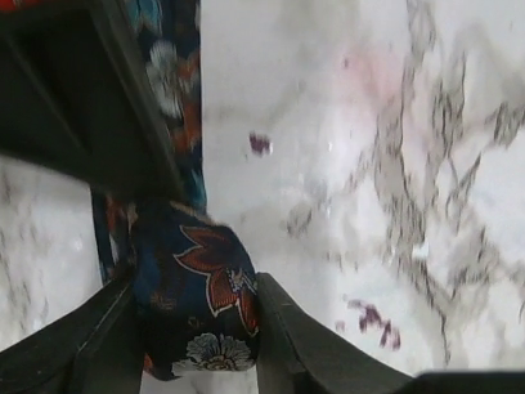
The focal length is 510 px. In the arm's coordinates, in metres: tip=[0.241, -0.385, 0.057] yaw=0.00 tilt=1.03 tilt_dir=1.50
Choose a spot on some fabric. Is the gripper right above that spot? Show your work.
Fabric: at (194, 287)
Spot straight below the gripper: (198, 285)
Error right in the picture ≈ -0.002 m
Error up in the picture ≈ -0.001 m
Picture right, in the arm's axes = (cos(yaw), sin(yaw)) = (cos(0.00), sin(0.00)) = (1.000, 0.000)
Picture up, in the arm's axes = (-sin(yaw), cos(yaw)) = (0.000, 1.000)
Move = error right · picture right + error up · picture up = -0.002 · (1.000, 0.000) + (-0.001) · (0.000, 1.000) = (-0.002, -0.001) m
New position = tip + move = (0.241, -0.385) + (-0.002, -0.001) = (0.239, -0.386) m
Length of the move = √((-0.002)² + (-0.001)²) = 0.002 m
Lined up (within 0.02 m)? 0.002 < 0.02, so yes
